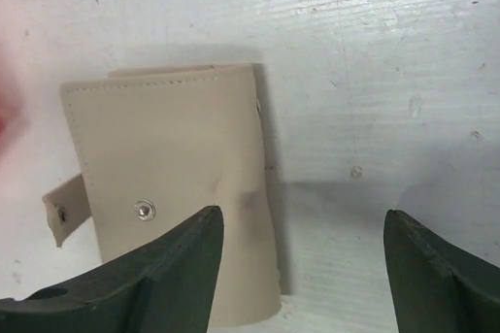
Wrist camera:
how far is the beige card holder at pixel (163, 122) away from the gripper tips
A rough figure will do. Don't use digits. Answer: sixty-two millimetres
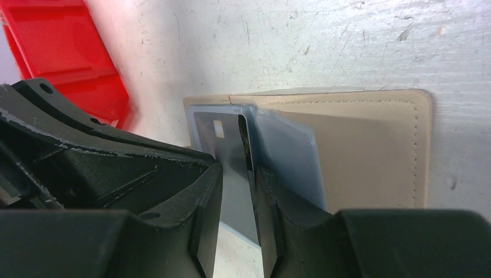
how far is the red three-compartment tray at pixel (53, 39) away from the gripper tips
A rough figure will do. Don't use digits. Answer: two hundred fifty-seven millimetres
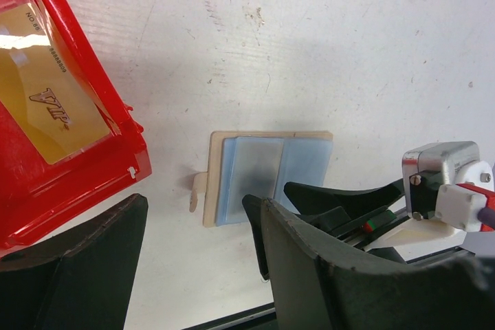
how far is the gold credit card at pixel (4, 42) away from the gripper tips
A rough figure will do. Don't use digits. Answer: one hundred seventy-four millimetres
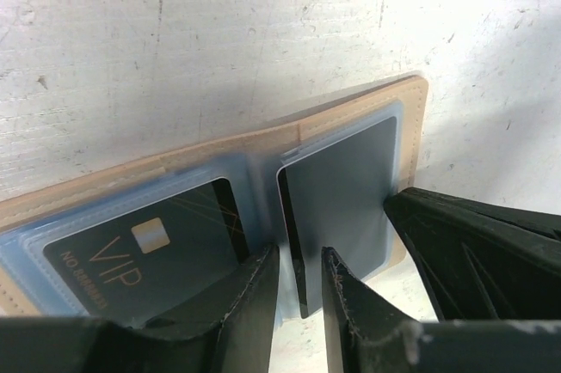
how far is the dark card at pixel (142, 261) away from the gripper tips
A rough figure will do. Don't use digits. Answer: fifty-seven millimetres
